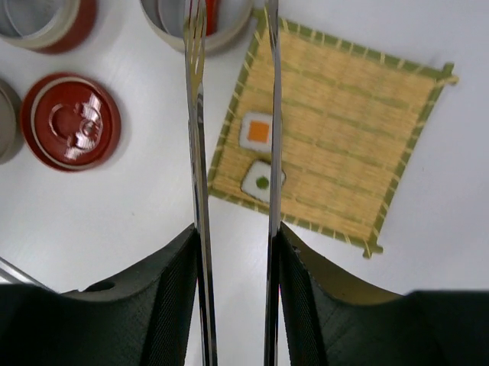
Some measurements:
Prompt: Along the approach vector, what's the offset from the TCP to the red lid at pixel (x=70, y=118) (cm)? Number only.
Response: 21.5

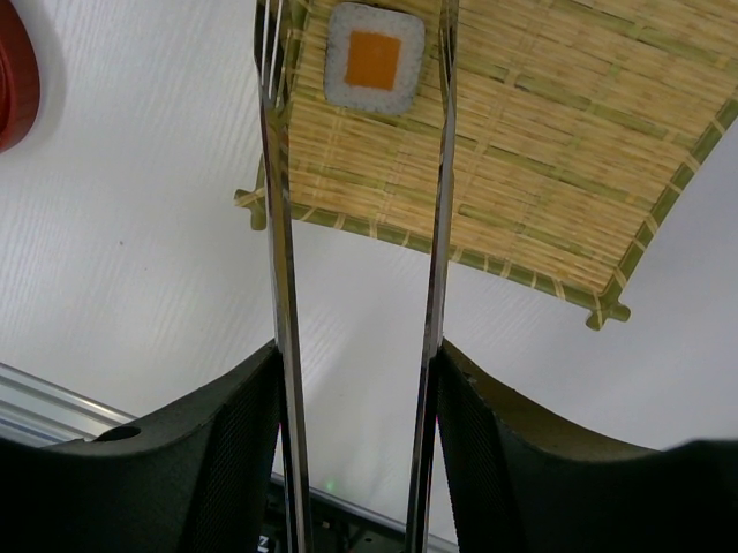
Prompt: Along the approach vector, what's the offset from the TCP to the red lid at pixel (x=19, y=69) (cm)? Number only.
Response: 13.5

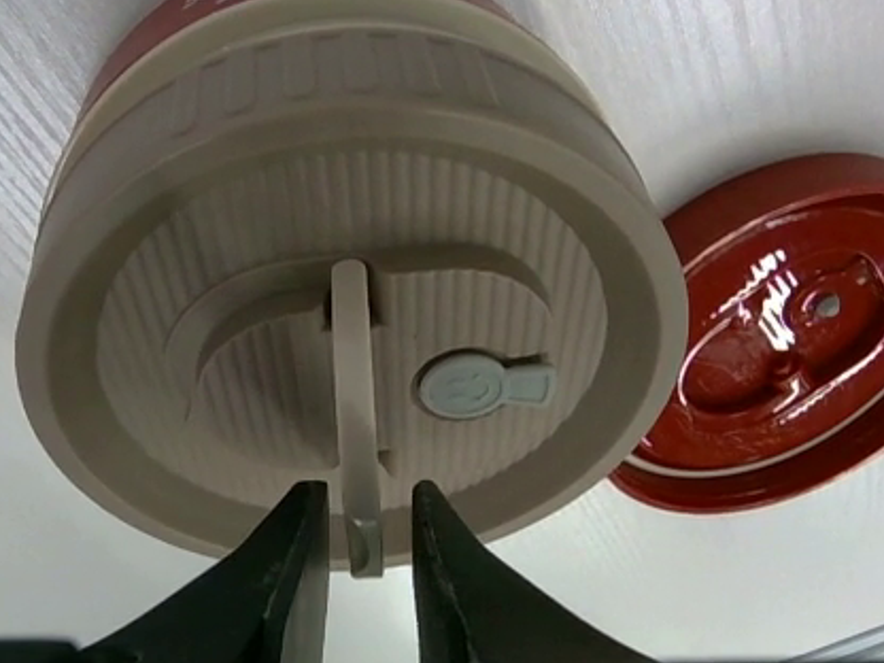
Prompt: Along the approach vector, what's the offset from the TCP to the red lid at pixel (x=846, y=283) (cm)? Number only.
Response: 9.1

